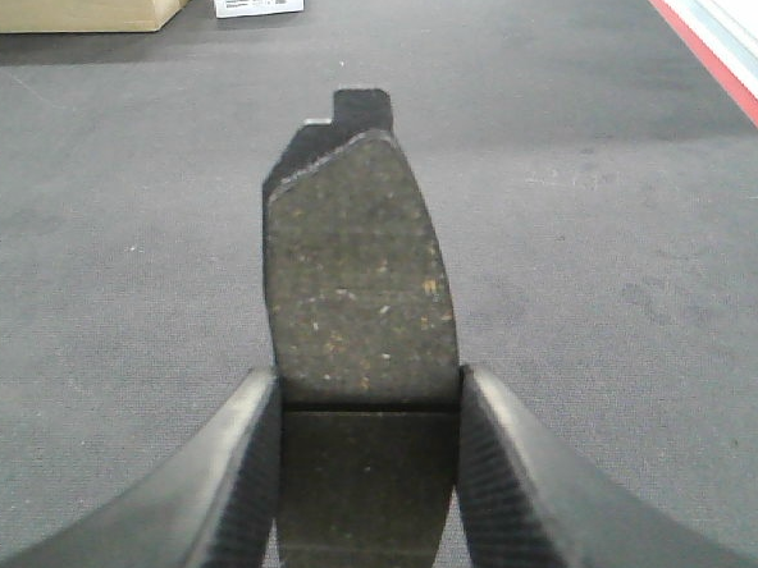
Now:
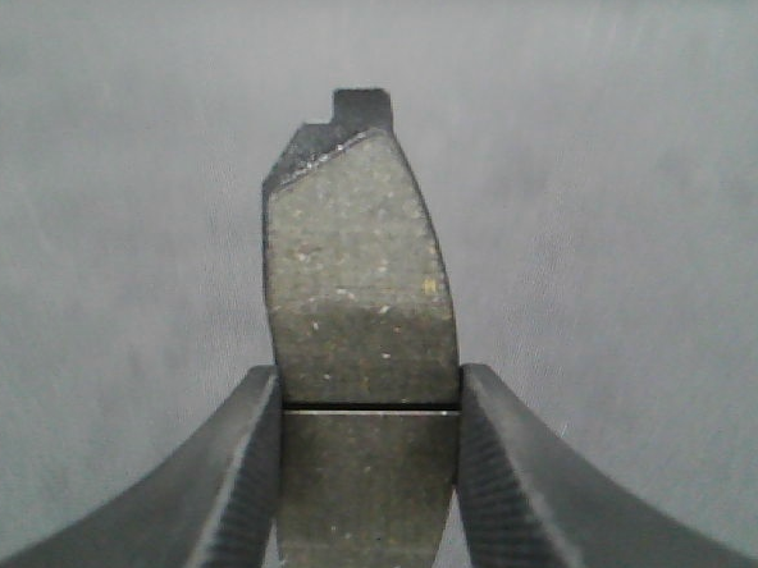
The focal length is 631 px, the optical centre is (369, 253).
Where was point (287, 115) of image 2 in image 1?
hidden
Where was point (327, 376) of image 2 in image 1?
moved
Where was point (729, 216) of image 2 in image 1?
[690, 332]
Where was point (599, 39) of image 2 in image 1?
[561, 190]
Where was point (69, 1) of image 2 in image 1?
[106, 180]
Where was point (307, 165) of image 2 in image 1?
moved
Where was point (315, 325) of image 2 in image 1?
moved
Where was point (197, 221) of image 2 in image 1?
[215, 356]
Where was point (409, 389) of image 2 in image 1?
moved
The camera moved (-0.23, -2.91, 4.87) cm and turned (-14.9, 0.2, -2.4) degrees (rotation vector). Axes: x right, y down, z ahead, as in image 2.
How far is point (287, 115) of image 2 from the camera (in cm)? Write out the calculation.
In image 1: hidden, so can't triangulate
Estimated depth ≈ 46.9 cm
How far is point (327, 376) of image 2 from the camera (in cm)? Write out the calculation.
In image 1: it moved, so can't triangulate
Estimated depth ≈ 11.6 cm
